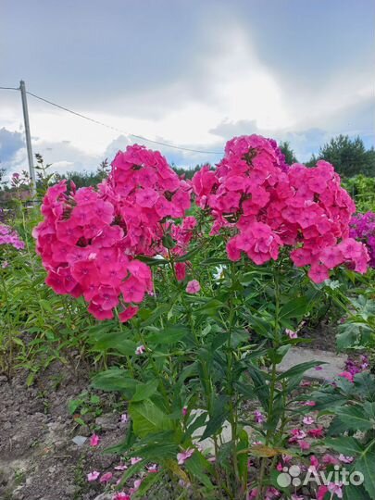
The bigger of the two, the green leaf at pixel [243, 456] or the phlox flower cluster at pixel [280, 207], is the phlox flower cluster.
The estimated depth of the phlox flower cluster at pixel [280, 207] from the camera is 101.7 centimetres.
